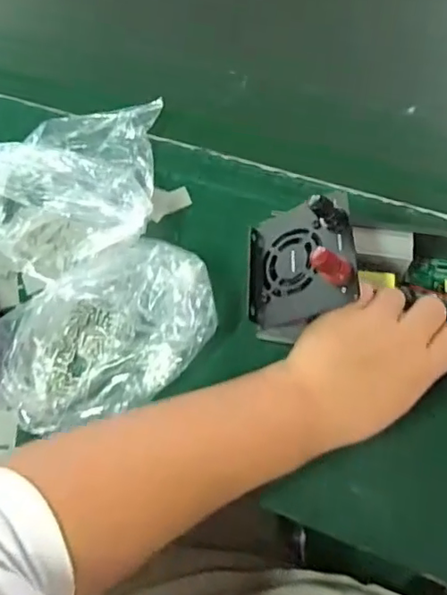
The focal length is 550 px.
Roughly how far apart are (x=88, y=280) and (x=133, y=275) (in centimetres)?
3.8

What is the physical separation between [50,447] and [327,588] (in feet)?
1.01

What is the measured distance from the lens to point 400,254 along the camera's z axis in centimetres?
44.0

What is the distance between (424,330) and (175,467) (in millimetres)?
190

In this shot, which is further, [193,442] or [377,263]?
[377,263]

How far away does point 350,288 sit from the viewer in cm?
38.6

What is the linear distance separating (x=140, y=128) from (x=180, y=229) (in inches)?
4.57

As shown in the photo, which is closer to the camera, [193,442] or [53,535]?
[53,535]

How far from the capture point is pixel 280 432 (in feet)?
1.28

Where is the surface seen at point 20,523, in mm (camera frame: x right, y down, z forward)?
(-107, 113, 319)

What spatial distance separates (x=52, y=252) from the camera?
53.3 cm

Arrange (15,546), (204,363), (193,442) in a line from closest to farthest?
(15,546), (193,442), (204,363)

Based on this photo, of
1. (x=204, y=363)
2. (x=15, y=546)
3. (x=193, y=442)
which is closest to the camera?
(x=15, y=546)

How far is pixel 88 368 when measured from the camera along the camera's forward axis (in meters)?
0.50

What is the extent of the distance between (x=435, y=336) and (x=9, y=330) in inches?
13.07

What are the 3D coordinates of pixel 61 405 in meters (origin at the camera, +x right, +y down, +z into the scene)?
(-0.131, 0.080, 0.468)

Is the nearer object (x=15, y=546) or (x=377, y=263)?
(x=15, y=546)

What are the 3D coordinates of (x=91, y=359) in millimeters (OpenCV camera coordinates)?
(-115, 48, 499)

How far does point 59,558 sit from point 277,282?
0.733 feet

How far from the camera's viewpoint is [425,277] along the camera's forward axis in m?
0.49

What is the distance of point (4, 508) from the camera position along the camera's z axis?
0.32m

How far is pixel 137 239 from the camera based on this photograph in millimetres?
480

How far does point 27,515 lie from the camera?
32.2 centimetres
